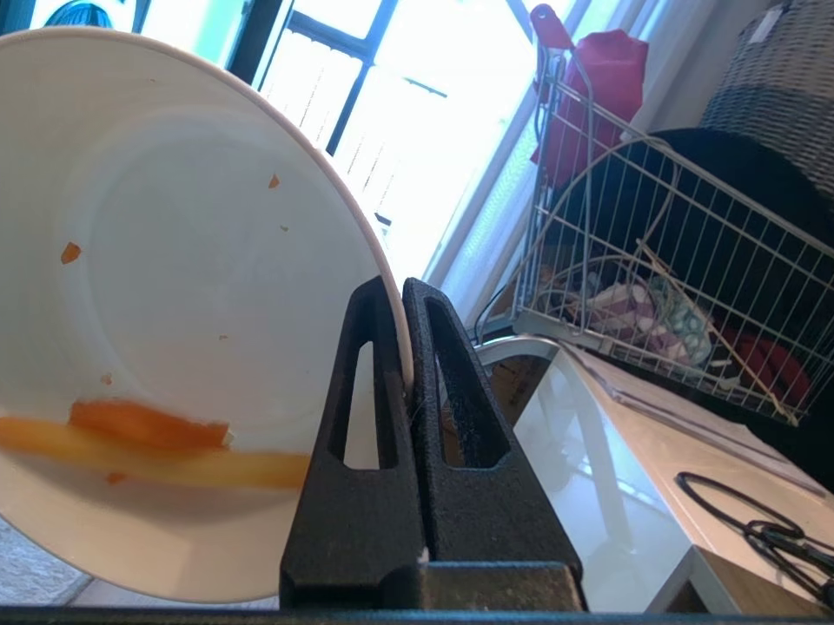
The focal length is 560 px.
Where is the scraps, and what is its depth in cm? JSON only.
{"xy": [143, 438], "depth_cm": 15.7}
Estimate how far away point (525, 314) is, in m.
0.937
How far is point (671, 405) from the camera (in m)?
0.795
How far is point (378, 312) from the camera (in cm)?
11.0
